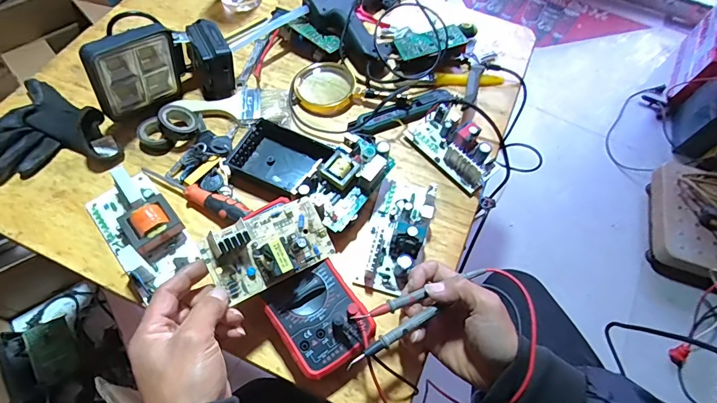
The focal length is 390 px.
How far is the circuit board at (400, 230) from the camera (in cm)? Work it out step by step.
Endpoints: (411, 184), (382, 292)
Real size ≈ 13.4 cm
Size in the image = √((411 - 382)² + (292 - 184)²) = 112 px
Depth = focal length · real size / size in the image = 390 · 13.4 / 112 = 46.7 cm
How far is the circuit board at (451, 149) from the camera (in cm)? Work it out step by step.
Endpoints: (410, 124), (482, 187)
Real size ≈ 13.0 cm
Size in the image = √((482 - 410)² + (187 - 124)²) = 96 px
Depth = focal length · real size / size in the image = 390 · 13.0 / 96 = 52.8 cm
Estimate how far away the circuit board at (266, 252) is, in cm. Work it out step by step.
Endpoints: (209, 273), (319, 216)
Real size ≈ 12.2 cm
Size in the image = √((319 - 209)² + (273 - 216)²) = 124 px
Depth = focal length · real size / size in the image = 390 · 12.2 / 124 = 38.4 cm
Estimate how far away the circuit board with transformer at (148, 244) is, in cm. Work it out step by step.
Endpoints: (110, 170), (174, 274)
Real size ≈ 14.3 cm
Size in the image = √((174 - 110)² + (274 - 170)²) = 122 px
Depth = focal length · real size / size in the image = 390 · 14.3 / 122 = 45.7 cm
